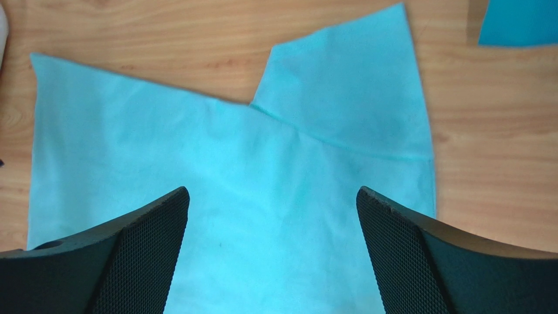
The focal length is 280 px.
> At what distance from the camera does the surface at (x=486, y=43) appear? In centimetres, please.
21.2 centimetres
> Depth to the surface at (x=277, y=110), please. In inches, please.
11.8 inches
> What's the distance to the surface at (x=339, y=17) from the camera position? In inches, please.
10.6 inches
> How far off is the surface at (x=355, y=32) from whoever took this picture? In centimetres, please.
26.5 centimetres
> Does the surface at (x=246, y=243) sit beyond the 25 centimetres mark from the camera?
yes
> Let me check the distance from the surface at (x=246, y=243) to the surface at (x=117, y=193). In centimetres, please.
20.6 centimetres
